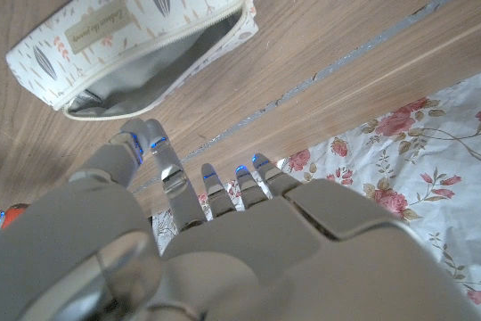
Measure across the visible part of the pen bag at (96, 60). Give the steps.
Actual span ≈ 16.5 cm
Endpoints: (6, 60), (212, 60)
Apparent span = 212 - 6 = 206 px
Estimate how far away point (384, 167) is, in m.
0.402
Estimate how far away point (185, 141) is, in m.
0.360
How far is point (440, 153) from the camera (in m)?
0.352
